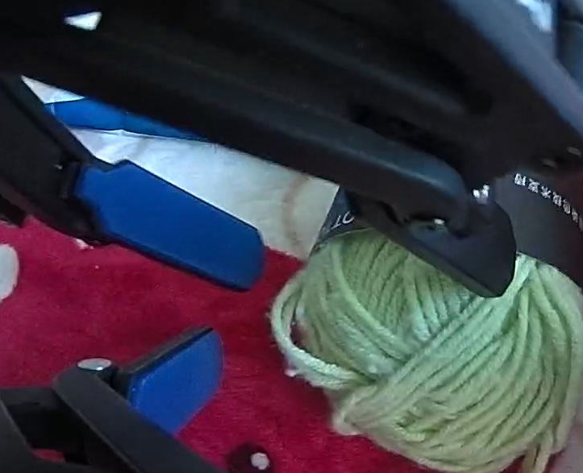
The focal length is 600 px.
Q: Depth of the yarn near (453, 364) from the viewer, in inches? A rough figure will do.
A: 5 in.
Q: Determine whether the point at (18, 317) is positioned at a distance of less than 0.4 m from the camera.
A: Yes.
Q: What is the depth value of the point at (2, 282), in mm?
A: 193 mm.
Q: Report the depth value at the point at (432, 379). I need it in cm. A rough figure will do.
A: 12 cm.
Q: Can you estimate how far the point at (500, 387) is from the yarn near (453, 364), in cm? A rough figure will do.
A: 1 cm.
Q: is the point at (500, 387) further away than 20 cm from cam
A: No.
